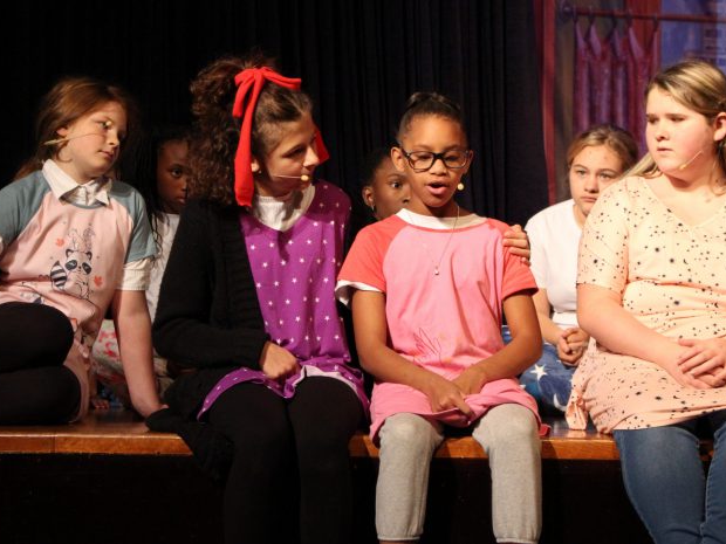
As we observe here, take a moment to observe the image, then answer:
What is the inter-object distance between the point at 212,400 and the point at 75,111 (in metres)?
1.00

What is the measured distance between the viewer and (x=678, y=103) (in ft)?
15.1

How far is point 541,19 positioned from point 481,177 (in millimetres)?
786

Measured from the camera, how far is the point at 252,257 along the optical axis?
470 centimetres

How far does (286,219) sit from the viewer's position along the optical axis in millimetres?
4821

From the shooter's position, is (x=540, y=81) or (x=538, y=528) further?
(x=540, y=81)

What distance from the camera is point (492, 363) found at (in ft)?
14.5

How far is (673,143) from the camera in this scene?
460 centimetres

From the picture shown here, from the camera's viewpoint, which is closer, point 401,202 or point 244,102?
point 244,102

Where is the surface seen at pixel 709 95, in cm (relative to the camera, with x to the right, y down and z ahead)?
(70, -36, 459)

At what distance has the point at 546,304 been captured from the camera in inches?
241

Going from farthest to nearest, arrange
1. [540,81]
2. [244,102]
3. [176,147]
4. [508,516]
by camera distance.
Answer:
[540,81] > [176,147] > [244,102] > [508,516]

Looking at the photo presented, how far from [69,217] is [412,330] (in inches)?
36.9

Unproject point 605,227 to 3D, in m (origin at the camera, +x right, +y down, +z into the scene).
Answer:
(0.50, -0.09, 4.66)

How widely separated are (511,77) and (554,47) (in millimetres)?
494

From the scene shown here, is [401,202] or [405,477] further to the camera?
[401,202]

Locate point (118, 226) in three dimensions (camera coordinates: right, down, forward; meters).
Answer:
(-0.55, -0.10, 5.16)

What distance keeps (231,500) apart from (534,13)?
175 inches

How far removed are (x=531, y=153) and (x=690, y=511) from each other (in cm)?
400

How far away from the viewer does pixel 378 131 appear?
25.2ft

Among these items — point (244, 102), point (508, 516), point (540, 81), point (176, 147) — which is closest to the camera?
point (508, 516)

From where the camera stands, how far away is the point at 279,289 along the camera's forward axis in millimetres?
4696

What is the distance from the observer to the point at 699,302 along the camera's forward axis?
451 centimetres
